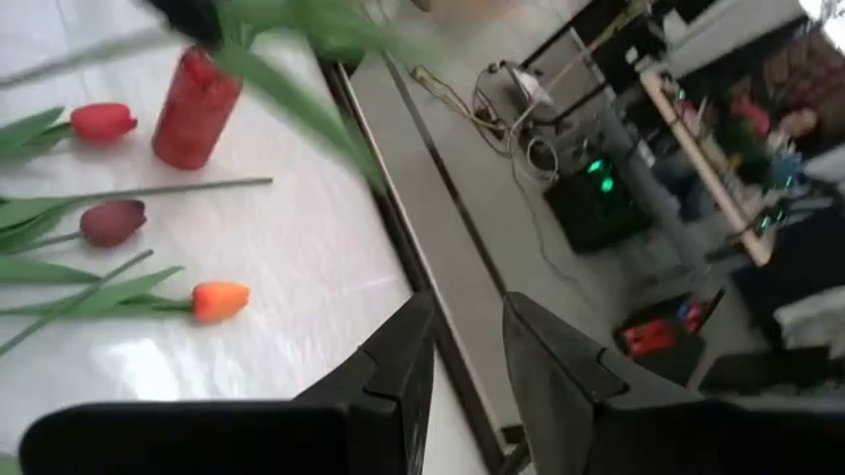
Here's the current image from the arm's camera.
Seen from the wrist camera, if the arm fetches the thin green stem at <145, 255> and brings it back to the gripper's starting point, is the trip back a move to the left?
no
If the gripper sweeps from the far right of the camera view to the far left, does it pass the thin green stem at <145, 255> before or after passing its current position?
after
